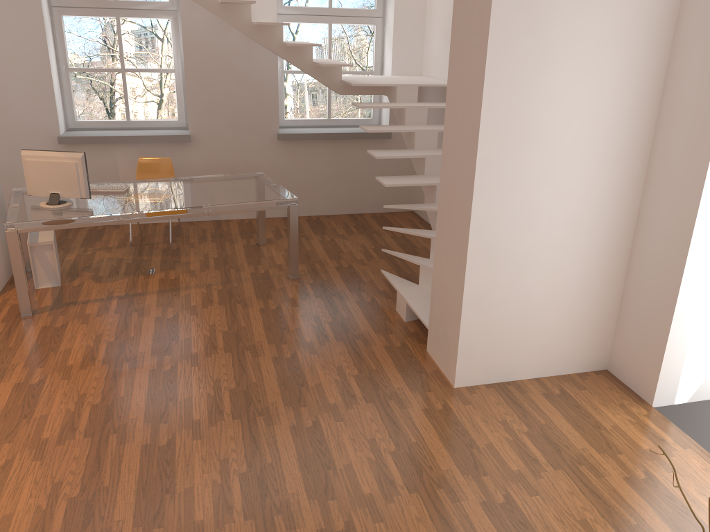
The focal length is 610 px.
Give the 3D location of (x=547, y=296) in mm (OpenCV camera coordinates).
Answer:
(1204, 193, 3846)

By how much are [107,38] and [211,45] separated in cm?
245

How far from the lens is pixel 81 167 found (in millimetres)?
4810

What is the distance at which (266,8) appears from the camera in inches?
256

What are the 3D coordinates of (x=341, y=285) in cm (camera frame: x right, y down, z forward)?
(-12, 17, 543)

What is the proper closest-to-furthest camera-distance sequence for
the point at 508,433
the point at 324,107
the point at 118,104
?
the point at 508,433
the point at 118,104
the point at 324,107

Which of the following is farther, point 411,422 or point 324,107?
point 324,107

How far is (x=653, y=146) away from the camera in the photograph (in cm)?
363

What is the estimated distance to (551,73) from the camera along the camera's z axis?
333 centimetres

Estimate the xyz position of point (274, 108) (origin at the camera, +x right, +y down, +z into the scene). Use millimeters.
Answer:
(-896, -1765, 6881)

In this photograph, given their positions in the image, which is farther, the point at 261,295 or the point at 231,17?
the point at 231,17

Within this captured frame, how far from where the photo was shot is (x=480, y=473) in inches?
125

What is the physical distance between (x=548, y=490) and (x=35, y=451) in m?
2.66

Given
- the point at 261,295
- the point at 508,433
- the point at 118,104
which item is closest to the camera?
the point at 508,433

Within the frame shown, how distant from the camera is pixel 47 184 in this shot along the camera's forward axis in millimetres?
4871

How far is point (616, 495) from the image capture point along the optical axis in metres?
3.04

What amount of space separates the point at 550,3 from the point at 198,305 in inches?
132

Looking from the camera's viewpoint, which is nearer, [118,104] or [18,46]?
[18,46]

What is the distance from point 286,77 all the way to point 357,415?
21.0 ft

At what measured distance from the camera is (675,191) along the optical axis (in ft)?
11.4

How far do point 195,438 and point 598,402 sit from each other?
2422 mm

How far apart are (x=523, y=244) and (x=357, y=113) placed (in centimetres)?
608

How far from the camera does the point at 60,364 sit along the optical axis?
406 cm
